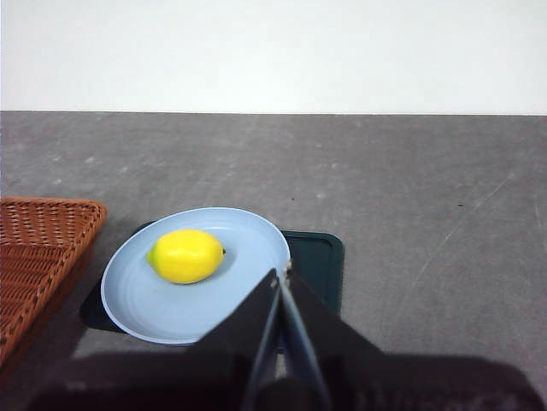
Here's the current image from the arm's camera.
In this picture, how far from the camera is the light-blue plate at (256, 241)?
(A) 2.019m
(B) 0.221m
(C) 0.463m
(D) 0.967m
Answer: (C) 0.463m
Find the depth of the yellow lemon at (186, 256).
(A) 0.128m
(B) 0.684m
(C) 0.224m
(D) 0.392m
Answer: (D) 0.392m
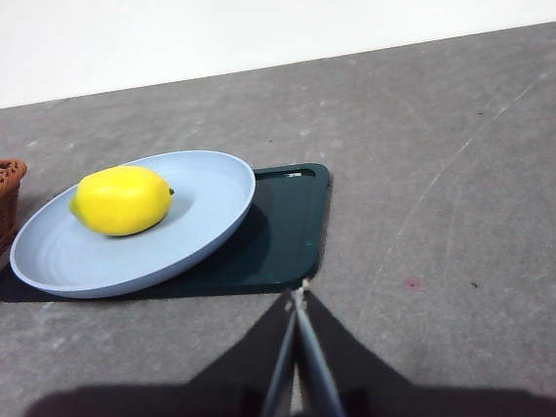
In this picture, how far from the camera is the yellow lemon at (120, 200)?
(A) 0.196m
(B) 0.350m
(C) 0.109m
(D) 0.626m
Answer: (B) 0.350m
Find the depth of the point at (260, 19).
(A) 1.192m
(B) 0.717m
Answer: (B) 0.717m
